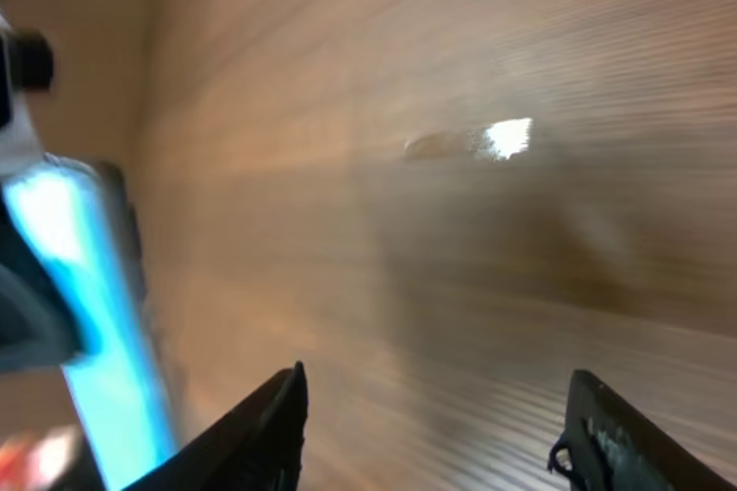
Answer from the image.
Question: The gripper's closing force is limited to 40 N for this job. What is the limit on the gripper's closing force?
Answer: The closing force is limited to 40 N.

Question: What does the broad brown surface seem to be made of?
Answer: Wood or a wood-look material

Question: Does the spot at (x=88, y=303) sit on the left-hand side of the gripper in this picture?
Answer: yes

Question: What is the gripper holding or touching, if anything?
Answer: Nothing can be seen held between the gripper's two fingers.

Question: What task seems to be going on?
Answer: The task isn't clear, but it may involve the small shiny patch on the surface, such as wiping it up or picking it up.

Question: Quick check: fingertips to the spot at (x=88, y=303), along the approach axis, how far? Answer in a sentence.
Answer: In the gripper's forward direction, the gap from the tips to the spot at (x=88, y=303) measures 42 mm.

